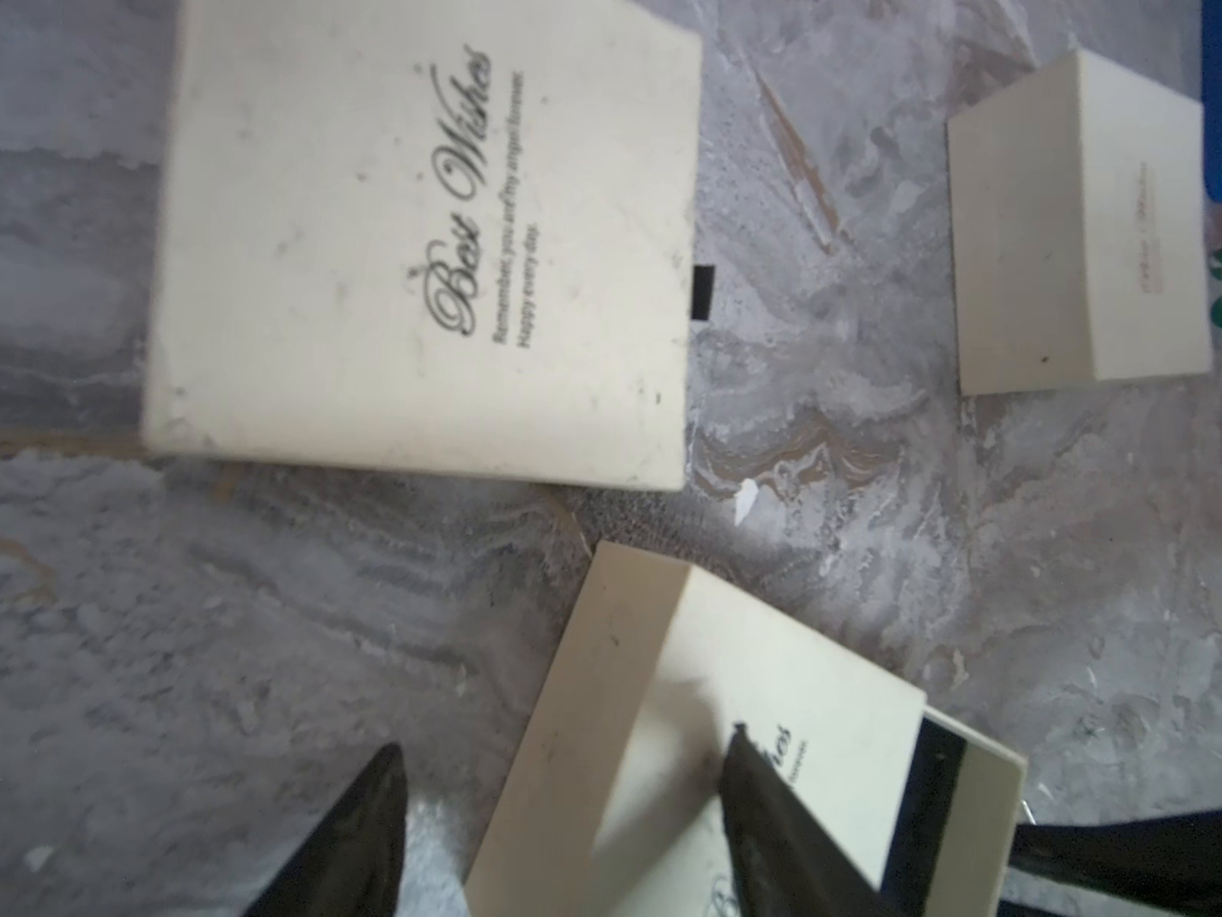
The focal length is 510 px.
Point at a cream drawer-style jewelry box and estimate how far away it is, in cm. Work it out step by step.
Position in the image: (426, 265)
Opposite edges: (161, 211), (691, 248)
Size in the image = sqrt((691 - 161)^2 + (248 - 211)^2) = 531 px
Real size ≈ 7.8 cm
Depth = focal length * real size / size in the image = 510 * 7.8 / 531 = 7.5 cm
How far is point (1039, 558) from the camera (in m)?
0.206
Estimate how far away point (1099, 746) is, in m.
0.227
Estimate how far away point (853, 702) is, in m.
0.109
